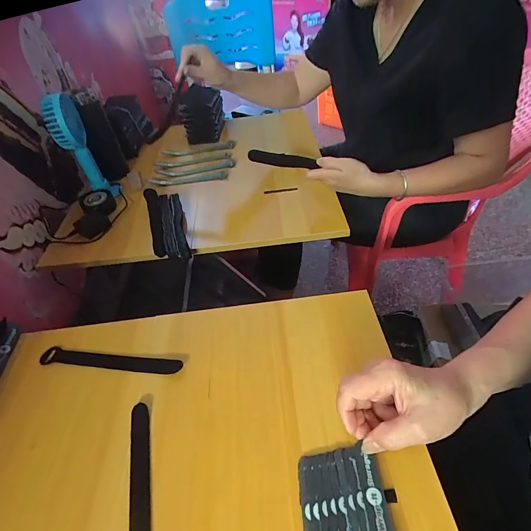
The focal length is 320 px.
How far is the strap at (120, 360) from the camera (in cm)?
40.5
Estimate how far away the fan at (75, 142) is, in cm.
68.2
